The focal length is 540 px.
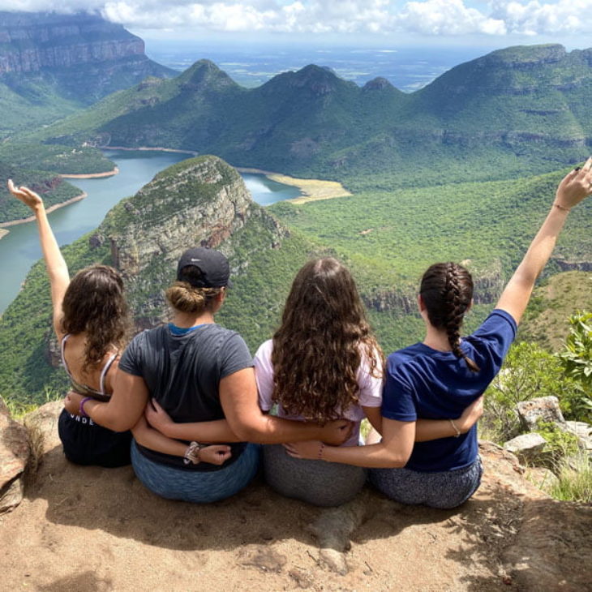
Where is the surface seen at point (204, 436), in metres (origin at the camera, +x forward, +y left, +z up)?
(3.99, 0.68, -1.04)

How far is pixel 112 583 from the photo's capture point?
3.62 metres

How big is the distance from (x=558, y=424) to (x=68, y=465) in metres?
6.44

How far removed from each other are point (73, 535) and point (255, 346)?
1671 inches

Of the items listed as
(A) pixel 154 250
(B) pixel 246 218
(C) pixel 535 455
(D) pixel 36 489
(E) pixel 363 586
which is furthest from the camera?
(B) pixel 246 218

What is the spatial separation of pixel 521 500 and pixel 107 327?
12.6 feet

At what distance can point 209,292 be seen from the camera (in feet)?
12.7

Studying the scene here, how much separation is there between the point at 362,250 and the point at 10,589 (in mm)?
69107

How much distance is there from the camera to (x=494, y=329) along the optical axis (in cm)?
401

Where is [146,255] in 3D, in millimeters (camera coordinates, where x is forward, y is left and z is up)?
(48562, 13497, 3621)

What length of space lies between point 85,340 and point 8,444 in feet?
4.42

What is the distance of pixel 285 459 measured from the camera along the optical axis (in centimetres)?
427

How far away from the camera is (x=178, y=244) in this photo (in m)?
50.8

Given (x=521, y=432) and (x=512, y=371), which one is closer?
(x=521, y=432)

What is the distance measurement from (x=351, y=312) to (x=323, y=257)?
22.8 inches

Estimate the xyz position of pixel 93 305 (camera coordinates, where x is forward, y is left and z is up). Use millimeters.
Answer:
(4344, 1633, -75)

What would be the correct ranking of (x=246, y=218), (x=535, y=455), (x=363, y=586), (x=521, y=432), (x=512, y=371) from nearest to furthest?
(x=363, y=586)
(x=535, y=455)
(x=521, y=432)
(x=512, y=371)
(x=246, y=218)

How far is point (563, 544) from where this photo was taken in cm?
402

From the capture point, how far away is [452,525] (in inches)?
170

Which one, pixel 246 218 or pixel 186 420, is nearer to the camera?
pixel 186 420

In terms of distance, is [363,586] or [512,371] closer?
[363,586]

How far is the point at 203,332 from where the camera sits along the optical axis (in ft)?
12.5

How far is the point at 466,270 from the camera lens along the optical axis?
379 cm
